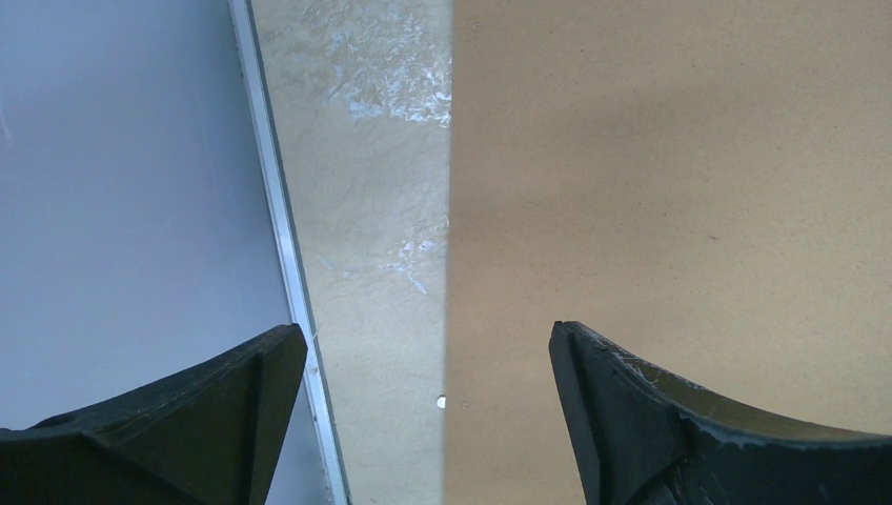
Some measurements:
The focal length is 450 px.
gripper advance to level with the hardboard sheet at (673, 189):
11.8 centimetres
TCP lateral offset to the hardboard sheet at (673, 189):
13.3 centimetres to the right
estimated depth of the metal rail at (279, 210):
31.3 centimetres
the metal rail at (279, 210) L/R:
left
